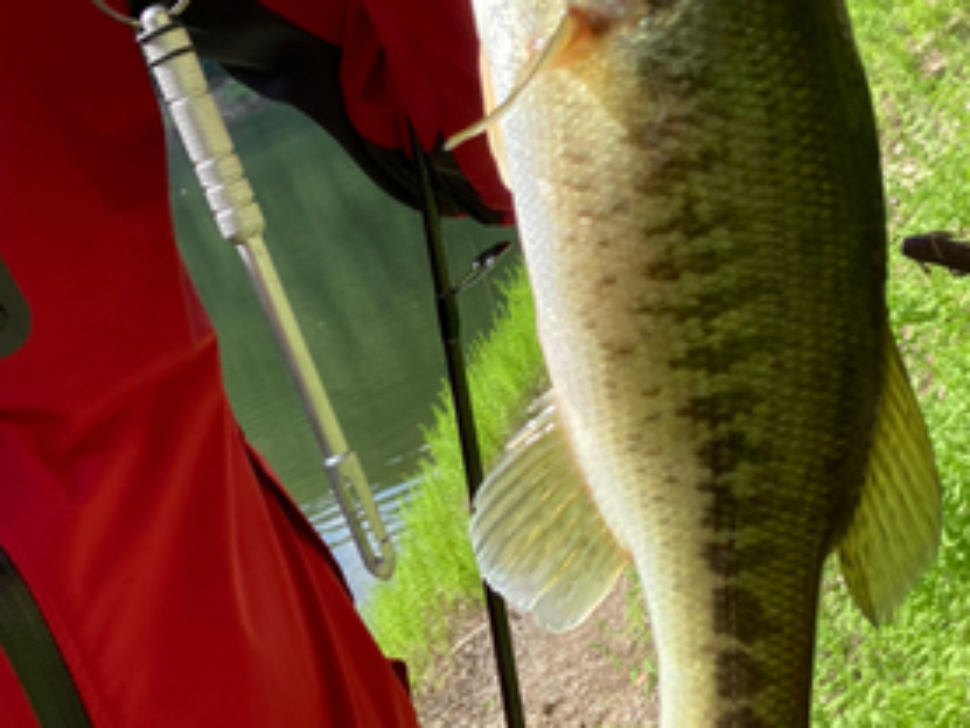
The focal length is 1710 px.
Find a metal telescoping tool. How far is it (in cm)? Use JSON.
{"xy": [260, 267], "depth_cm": 56.7}
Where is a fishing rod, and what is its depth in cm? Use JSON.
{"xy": [495, 603], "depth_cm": 67.2}
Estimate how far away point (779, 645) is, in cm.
52.7
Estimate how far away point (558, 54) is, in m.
0.50
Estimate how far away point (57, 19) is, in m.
0.59
